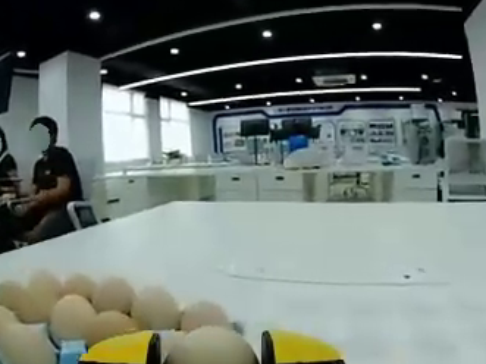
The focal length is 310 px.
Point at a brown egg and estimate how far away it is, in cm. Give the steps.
Pixel: (203, 313)
Edge pixels: (181, 318), (225, 312)
Apparent size = sqrt((225 - 181)^2 + (318 - 312)^2) = 44 px
Actual size: about 3.3 cm
Depth = focal length * actual size / apparent size = 310 * 3.3 / 44 = 23.2 cm
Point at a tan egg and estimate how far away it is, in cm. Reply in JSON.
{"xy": [27, 352], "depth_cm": 15.3}
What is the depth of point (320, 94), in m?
5.686
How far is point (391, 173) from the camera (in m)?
2.273
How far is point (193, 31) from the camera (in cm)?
396.9
